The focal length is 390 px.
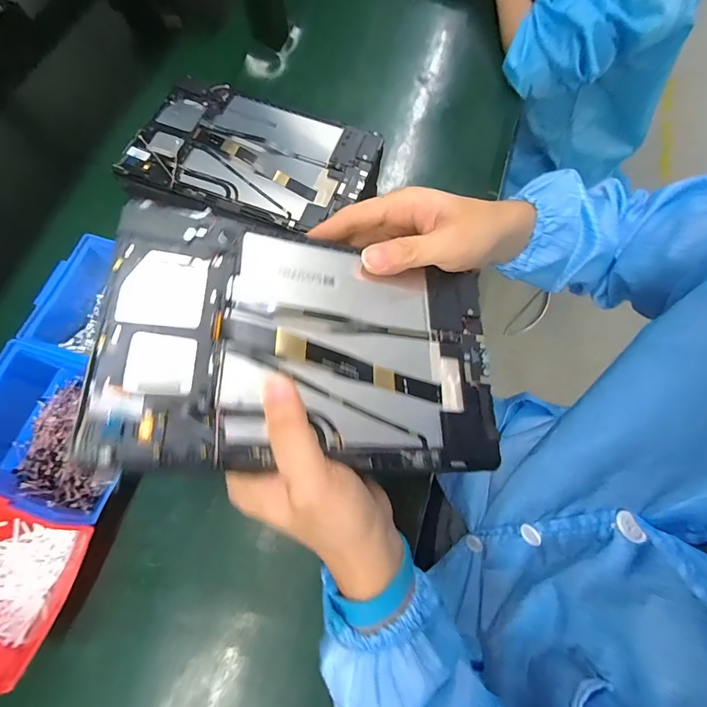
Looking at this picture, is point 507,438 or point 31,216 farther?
point 31,216

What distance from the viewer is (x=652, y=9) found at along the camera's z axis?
47.3 cm

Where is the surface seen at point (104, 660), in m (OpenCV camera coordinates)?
(-0.210, 0.259, 0.329)

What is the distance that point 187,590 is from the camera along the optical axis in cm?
35.2

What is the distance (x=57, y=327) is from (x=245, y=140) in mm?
276

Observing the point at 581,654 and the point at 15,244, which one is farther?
the point at 15,244

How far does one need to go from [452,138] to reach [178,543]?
60.0 centimetres

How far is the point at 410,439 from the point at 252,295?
13.1 centimetres

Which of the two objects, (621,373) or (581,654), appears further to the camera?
(621,373)

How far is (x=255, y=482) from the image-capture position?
21.7 cm

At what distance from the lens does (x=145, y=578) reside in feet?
1.146

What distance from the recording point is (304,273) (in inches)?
10.06

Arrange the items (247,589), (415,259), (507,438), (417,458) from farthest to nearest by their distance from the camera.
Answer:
(507,438) > (247,589) > (415,259) > (417,458)

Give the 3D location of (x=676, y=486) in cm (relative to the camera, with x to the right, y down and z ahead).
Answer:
(19.7, 8.1, 23.7)

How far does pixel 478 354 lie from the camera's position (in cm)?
27.6

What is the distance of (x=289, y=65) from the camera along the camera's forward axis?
0.564m

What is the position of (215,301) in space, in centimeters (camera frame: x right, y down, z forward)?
(-8.0, -3.0, 22.5)

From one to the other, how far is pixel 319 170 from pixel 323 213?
0.055 m

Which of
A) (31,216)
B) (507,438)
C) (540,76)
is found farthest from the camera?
(31,216)

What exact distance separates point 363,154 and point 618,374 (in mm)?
316

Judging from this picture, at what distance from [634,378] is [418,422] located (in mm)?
178

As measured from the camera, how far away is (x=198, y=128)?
1.350 ft

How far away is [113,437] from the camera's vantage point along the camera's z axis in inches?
7.26
